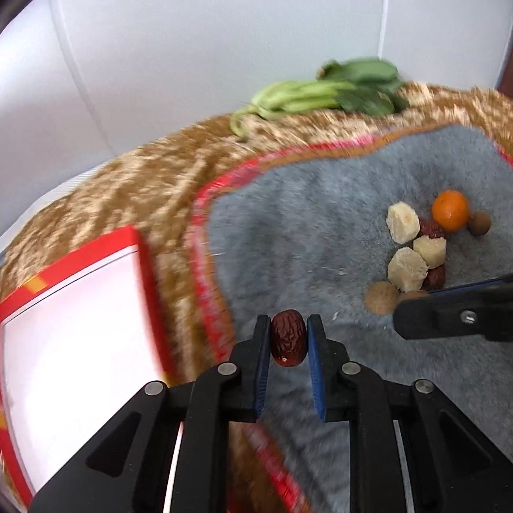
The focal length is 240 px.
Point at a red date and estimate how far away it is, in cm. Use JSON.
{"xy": [287, 342], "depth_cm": 10.9}
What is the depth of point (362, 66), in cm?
23.2
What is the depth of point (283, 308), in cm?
15.4
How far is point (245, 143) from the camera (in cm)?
23.3
